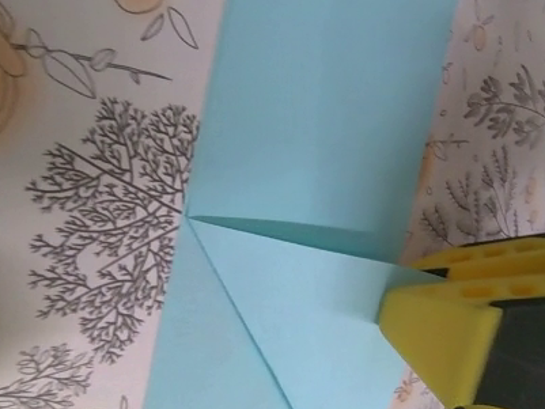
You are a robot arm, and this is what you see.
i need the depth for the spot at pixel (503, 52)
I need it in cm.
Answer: Approximately 23.2 centimetres.
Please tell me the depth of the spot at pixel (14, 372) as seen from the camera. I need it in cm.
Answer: The depth is 10.6 centimetres.
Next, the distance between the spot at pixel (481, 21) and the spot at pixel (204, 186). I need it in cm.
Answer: About 14.6 centimetres, straight-line.
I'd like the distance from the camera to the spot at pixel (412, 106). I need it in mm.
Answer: 189 millimetres, roughly.
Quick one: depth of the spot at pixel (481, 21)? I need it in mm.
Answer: That's 214 millimetres.
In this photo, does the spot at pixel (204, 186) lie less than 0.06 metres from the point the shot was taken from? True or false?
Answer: false
